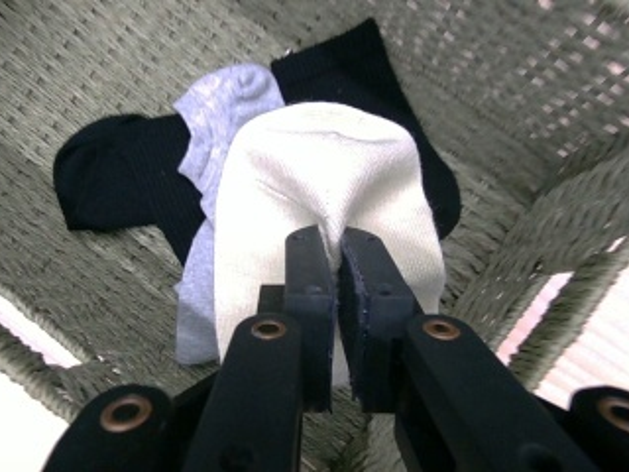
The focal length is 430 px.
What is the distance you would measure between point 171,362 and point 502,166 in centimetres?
24.7

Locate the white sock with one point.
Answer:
[323, 185]

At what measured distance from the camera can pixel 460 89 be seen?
0.909ft

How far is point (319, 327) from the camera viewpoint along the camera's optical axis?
0.259 ft

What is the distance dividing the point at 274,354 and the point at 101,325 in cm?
21.7

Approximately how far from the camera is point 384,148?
0.134 metres

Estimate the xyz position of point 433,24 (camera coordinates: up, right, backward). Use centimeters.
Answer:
(11.9, 6.6, -24.2)

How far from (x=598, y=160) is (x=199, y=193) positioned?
0.735 ft

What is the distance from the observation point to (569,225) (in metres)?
0.215

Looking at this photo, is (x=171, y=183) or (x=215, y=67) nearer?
(x=171, y=183)

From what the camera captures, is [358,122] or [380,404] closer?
[380,404]

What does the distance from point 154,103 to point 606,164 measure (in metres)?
0.267

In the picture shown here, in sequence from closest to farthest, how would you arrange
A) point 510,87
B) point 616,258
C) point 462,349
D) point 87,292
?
point 462,349, point 616,258, point 510,87, point 87,292

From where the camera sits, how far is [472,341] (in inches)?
2.80

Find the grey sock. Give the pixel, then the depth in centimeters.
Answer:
(221, 109), 25.8 centimeters

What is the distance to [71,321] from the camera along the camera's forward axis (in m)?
0.223

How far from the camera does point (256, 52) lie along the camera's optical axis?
28.5 centimetres

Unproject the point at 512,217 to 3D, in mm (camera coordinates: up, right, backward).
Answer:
(12, 126, -280)

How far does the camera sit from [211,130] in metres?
0.257
